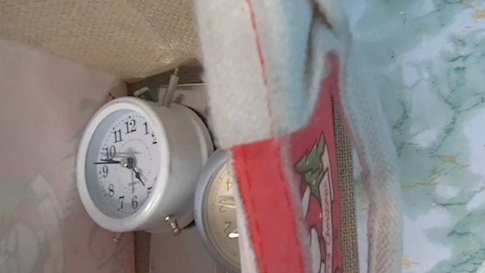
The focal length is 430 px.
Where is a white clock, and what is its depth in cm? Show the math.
Position in the image: (145, 143)
Endpoints: (131, 231), (153, 103)
Size in pixels = √((153 - 131)² + (231 - 103)²) = 130 px
True size ≈ 7.3 cm
Distance from the camera = focal length · true size / size in pixels = 430 · 7.3 / 130 = 24.1 cm
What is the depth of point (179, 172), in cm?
25.7
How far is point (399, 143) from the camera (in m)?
0.301
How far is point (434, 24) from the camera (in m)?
0.300
